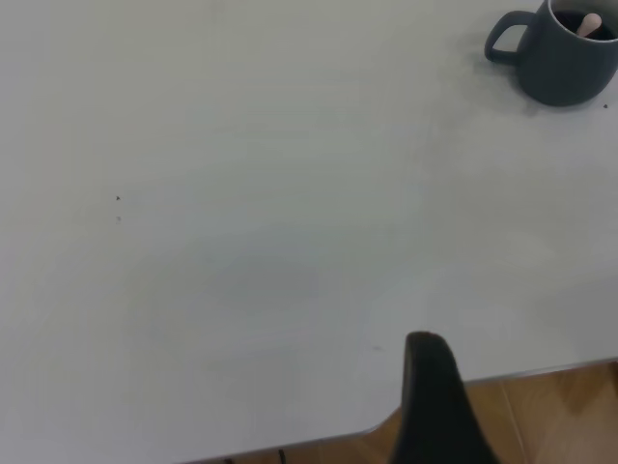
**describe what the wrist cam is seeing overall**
The camera looks down at a mostly bare, pale tabletop with a few small dark specks on it. A dark grey mug with something pinkish inside sits near the top right corner. A dark gripper finger pokes in from the bottom, over the table edge, with a brown surface below.

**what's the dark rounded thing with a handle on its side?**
It's a dark grey mug.

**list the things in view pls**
A dark mug with a small pinkish item in it, a pale tabletop, a dark gripper finger and a brown surface below the table.

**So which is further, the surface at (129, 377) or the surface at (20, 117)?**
surface at (20, 117)

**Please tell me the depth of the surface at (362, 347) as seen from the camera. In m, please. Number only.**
0.478

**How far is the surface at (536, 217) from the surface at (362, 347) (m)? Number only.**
0.202

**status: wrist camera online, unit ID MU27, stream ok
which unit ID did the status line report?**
MU27

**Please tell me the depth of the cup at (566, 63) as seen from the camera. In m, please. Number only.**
0.539

